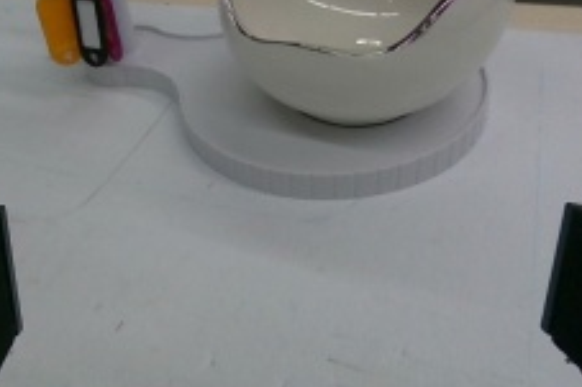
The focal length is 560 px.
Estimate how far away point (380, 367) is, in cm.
19.9
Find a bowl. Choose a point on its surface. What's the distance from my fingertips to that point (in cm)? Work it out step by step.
Where the fingertips would meet: pixel (264, 236), depth ≈ 11.2 cm
Bowl: pixel (370, 14), depth ≈ 30.0 cm
Forward = object depth − fingertip depth = 30.0 − 11.2 = 18.8 cm
Right of the fingertips ≈ 7.2 cm
Down from the fingertips ≈ -10.9 cm
Distance = √(forward² + right² + down²) = √(18.8² + 7.2² + (-10.9)²) = 22.9 cm
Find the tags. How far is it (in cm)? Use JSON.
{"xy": [80, 19], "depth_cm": 32.8}
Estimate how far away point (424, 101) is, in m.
0.249
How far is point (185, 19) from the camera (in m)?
0.420
